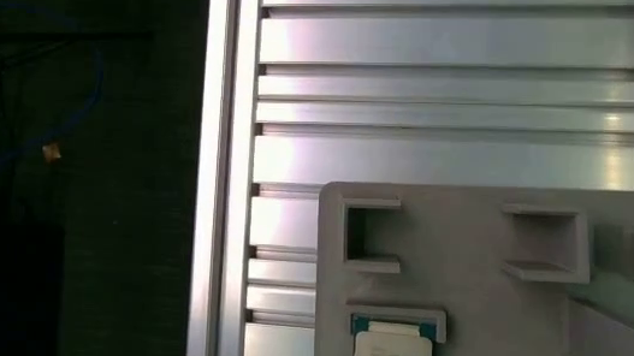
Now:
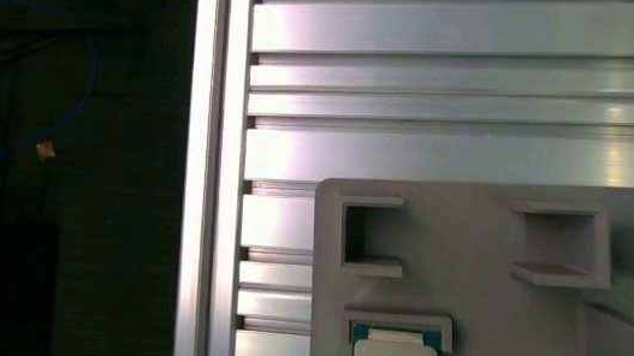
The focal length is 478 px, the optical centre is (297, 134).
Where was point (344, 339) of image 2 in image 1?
[346, 331]
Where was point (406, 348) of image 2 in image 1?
[403, 338]
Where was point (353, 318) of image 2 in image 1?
[354, 311]
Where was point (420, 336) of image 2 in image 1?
[416, 327]
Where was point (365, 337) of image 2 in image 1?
[365, 329]
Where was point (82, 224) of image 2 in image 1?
[87, 224]
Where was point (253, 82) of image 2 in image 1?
[261, 91]
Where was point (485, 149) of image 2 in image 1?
[478, 155]
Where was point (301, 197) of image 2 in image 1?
[306, 199]
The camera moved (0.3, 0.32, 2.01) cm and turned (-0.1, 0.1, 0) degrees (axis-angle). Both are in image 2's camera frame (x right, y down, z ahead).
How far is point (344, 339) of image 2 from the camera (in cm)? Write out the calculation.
Same point in image 1: (346, 331)
Lens distortion: small
Without the rotation = (346, 331) rotated by (0.1, -0.1, 0) degrees = (345, 330)
Disparity in y = 330 - 339 = -9 px, too small to triangulate
Depth ≈ 25.3 cm
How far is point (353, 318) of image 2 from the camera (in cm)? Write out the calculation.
Same point in image 1: (354, 311)
Lens distortion: small
Without the rotation = (354, 311) rotated by (0.1, -0.1, 0) degrees = (353, 310)
Disparity in y = 310 - 318 = -8 px, too small to triangulate
Depth ≈ 25.5 cm
